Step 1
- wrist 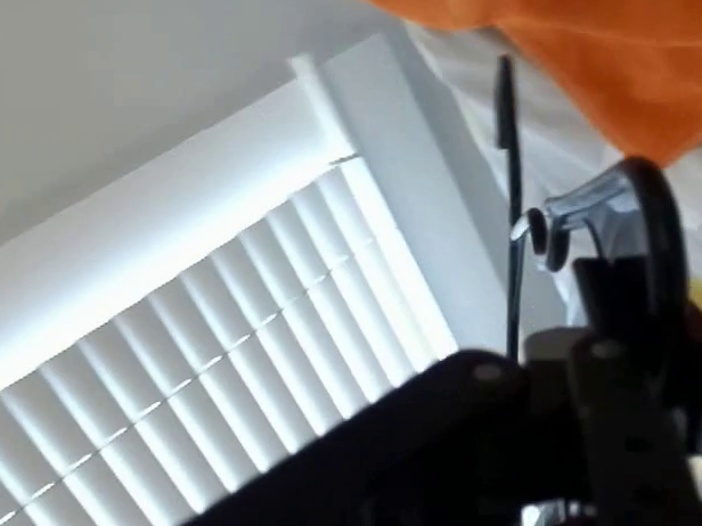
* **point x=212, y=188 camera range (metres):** 1.02
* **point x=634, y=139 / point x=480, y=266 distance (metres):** 0.60
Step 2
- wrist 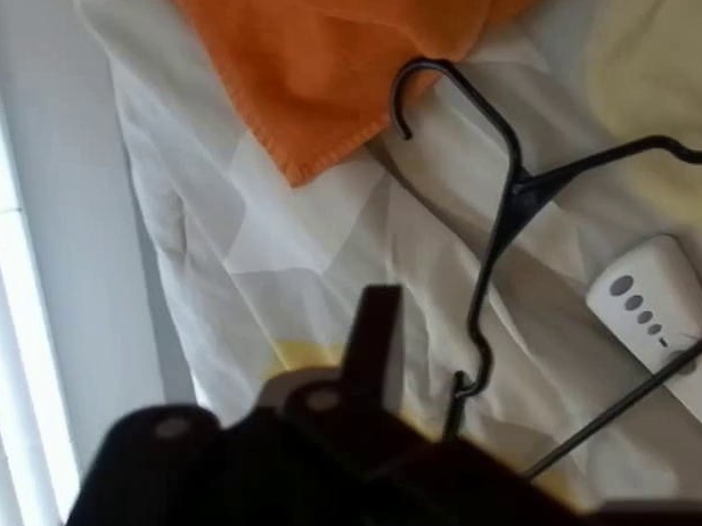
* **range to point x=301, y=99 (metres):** 0.51
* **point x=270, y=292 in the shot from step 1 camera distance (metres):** 1.05
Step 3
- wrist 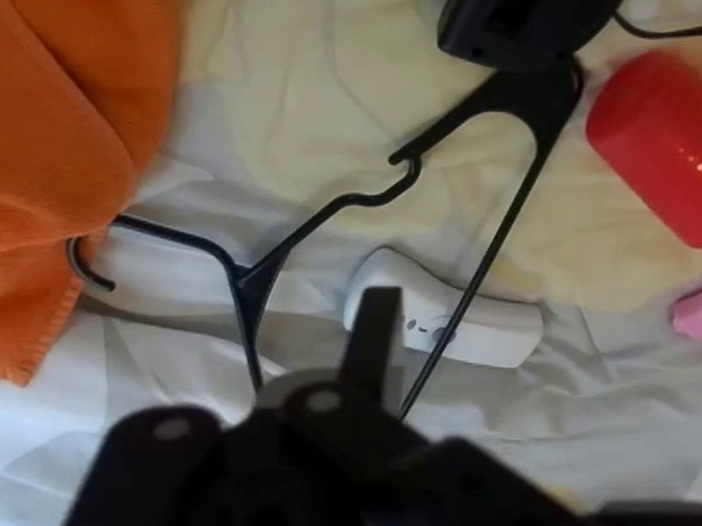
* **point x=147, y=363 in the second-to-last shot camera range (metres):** 1.10
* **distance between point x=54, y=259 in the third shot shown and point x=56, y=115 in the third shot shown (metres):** 0.12
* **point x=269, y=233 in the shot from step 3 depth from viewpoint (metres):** 0.51
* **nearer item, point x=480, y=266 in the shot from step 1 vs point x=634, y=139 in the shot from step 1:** point x=634, y=139 in the shot from step 1
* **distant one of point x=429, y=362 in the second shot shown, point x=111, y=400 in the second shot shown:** point x=111, y=400 in the second shot shown
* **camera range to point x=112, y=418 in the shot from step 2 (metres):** 1.08
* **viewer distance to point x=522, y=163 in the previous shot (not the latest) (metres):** 0.47
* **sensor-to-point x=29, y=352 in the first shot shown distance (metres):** 0.92
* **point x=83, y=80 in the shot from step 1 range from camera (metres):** 0.99
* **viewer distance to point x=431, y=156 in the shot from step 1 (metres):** 1.17
